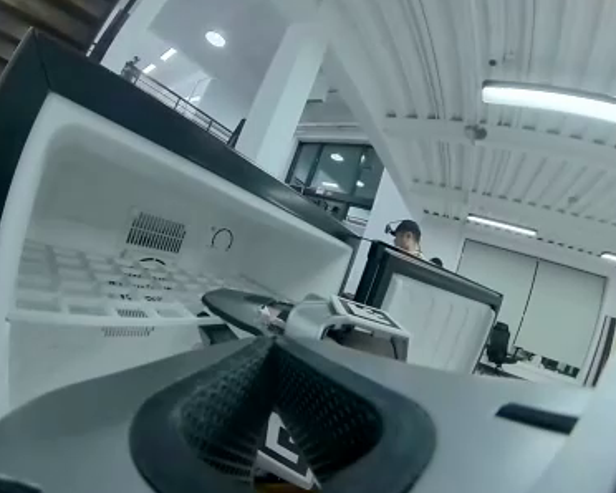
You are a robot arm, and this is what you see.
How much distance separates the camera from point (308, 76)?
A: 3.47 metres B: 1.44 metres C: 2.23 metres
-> B
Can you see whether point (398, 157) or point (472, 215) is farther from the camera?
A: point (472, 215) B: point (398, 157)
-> A
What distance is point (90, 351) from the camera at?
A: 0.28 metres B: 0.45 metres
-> A
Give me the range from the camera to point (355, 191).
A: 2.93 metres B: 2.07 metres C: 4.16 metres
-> C
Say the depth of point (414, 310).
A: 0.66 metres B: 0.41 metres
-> B
